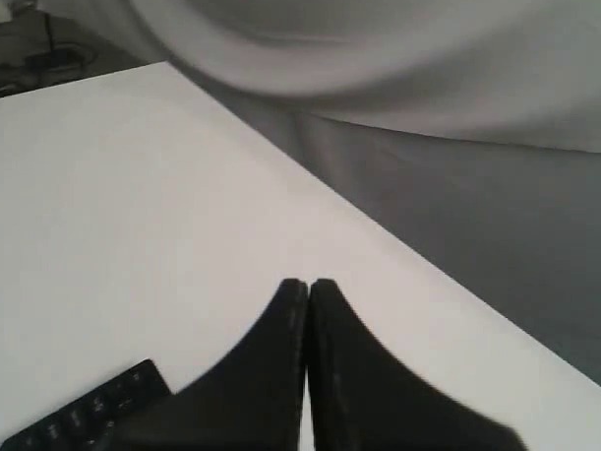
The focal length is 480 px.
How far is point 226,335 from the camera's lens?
0.534 meters

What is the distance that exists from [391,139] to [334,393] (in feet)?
3.272

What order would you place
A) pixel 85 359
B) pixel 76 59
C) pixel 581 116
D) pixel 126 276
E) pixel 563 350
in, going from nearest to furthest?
pixel 85 359 → pixel 126 276 → pixel 581 116 → pixel 563 350 → pixel 76 59

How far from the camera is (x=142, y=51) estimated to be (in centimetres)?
128.3

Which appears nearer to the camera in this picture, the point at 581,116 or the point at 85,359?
the point at 85,359

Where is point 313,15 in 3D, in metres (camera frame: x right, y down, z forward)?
(0.025, -0.411, 0.935)

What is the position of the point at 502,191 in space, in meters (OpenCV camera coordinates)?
(0.394, -0.067, 0.950)

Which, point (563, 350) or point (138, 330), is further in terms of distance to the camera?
point (563, 350)

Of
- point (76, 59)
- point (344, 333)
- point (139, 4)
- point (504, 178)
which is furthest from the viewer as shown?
point (76, 59)

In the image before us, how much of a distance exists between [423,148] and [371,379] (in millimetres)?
972

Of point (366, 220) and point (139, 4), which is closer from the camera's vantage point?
point (366, 220)

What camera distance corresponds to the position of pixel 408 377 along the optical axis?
0.241 ft

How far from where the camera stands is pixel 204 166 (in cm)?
74.5

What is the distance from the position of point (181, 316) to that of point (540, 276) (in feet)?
2.521

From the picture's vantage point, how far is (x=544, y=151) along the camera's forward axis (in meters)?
0.865

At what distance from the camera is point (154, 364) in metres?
0.480

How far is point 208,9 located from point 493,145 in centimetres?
68.2

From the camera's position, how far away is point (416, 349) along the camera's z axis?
21.69 inches

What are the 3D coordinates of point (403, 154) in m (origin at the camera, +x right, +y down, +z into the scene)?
(0.220, -0.152, 1.026)

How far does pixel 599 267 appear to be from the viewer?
91.7 centimetres

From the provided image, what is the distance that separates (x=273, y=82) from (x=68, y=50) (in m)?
1.565

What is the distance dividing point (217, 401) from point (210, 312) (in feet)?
1.646

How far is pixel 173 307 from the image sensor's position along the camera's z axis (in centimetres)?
55.2
